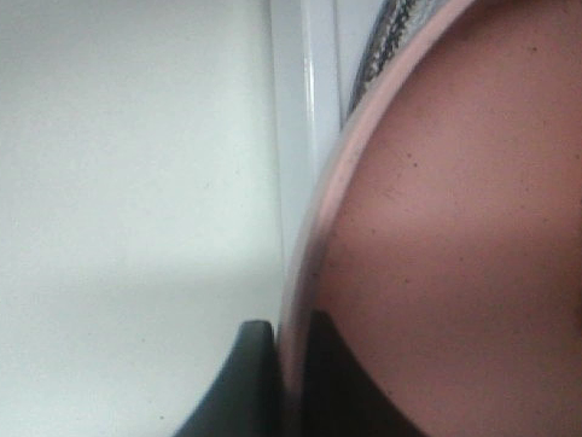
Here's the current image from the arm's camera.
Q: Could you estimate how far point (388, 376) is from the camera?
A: It's 136 mm away.
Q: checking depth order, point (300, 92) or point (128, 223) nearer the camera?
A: Point (300, 92), it seems.
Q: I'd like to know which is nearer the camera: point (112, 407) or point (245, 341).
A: Point (245, 341) is closer to the camera.
